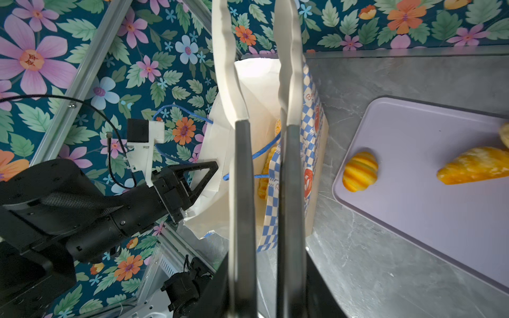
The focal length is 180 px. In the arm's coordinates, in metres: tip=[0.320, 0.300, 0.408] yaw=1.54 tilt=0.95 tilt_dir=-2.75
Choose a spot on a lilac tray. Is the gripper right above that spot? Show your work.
Lilac tray: at (453, 220)
Spot straight below the gripper: (348, 233)
Error right in the image ≈ 0.187 m
Error up in the image ≈ 0.021 m
Image right, in the arm's axes = (cos(yaw), sin(yaw)) = (cos(1.54), sin(1.54)) = (0.031, 1.000)
Image up, in the arm's axes = (-sin(yaw), cos(yaw)) = (-1.000, 0.031)
Move = error right × image right + error up × image up = 0.187 × (0.031, 1.000) + 0.021 × (-1.000, 0.031) = (-0.015, 0.188) m
Goal = tip + move = (0.320, 0.300) + (-0.015, 0.188) = (0.305, 0.488) m
Distance to move = √((-0.015)² + 0.188²) = 0.189 m
Lined up (within 0.02 m)? 0.189 ≥ 0.02, so no
